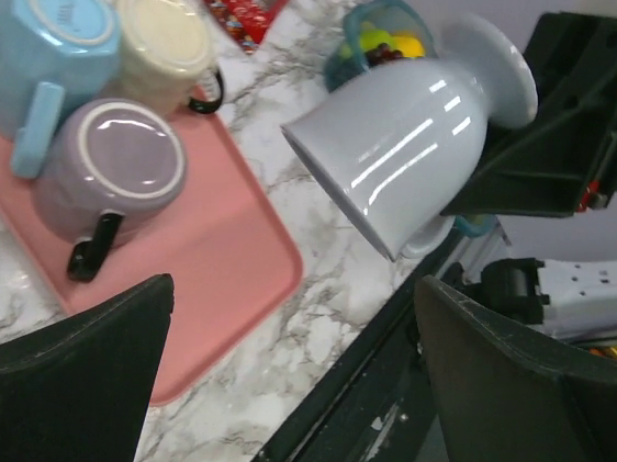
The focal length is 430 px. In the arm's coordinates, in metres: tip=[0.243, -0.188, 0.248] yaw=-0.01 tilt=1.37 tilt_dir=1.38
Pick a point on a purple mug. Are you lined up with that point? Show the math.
Purple mug: pixel (115, 166)
Spot straight below the gripper: (92, 356)
Error right in the image ≈ -0.032 m (as if seen from straight overhead; perspective puts the point's pixel right of the landing spot)
Error up in the image ≈ 0.107 m
Image right, in the arm's axes = (cos(yaw), sin(yaw)) = (cos(-0.01), sin(-0.01)) = (1.000, -0.010)
Image up, in the arm's axes = (-sin(yaw), cos(yaw)) = (0.010, 1.000)
Move = error right × image right + error up × image up = -0.032 × (1.000, -0.010) + 0.107 × (0.010, 1.000) = (-0.031, 0.107) m
New position = tip + move = (0.243, -0.188) + (-0.031, 0.107) = (0.212, -0.081) m
Length of the move = √((-0.031)² + 0.107²) = 0.111 m
Lined up (within 0.02 m)? 0.111 ≥ 0.02, so no
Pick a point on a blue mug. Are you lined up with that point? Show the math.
Blue mug: pixel (47, 56)
Spot straight below the gripper: (92, 356)
Error right in the image ≈ -0.086 m
Error up in the image ≈ 0.151 m
Image right, in the arm's axes = (cos(yaw), sin(yaw)) = (cos(-0.01), sin(-0.01)) = (1.000, -0.010)
Image up, in the arm's axes = (-sin(yaw), cos(yaw)) = (0.010, 1.000)
Move = error right × image right + error up × image up = -0.086 × (1.000, -0.010) + 0.151 × (0.010, 1.000) = (-0.084, 0.152) m
New position = tip + move = (0.243, -0.188) + (-0.084, 0.152) = (0.159, -0.036) m
Length of the move = √((-0.084)² + 0.152²) = 0.174 m
Lined up (within 0.02 m)? 0.174 ≥ 0.02, so no
